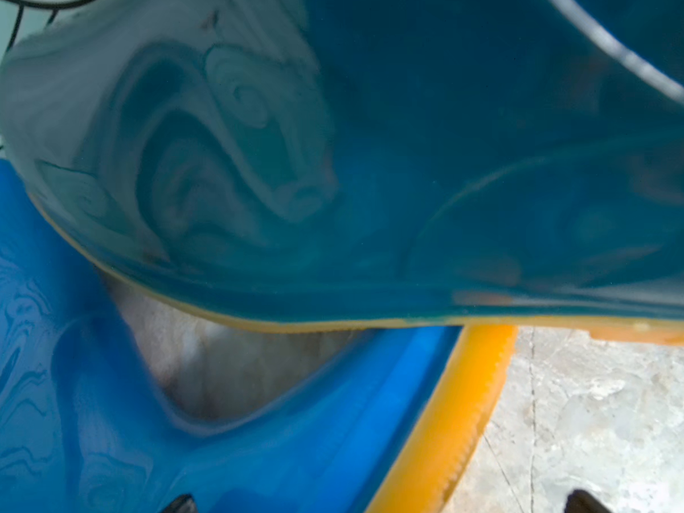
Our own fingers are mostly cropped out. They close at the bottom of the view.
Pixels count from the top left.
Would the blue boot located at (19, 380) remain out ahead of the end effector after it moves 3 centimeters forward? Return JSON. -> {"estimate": true}
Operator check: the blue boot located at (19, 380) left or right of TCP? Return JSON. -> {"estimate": "left"}
